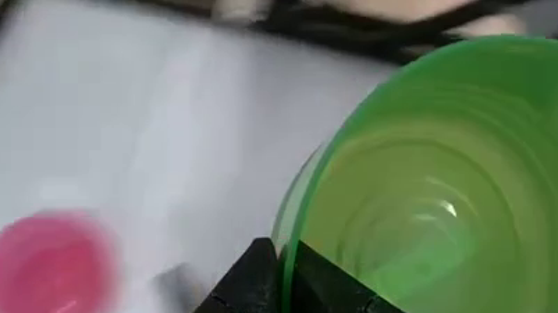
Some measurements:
the spot at pixel 205,38 depth value: 0.633 metres
the spot at pixel 188,171 depth: 0.523 metres
the spot at pixel 233,148 depth: 0.552 metres
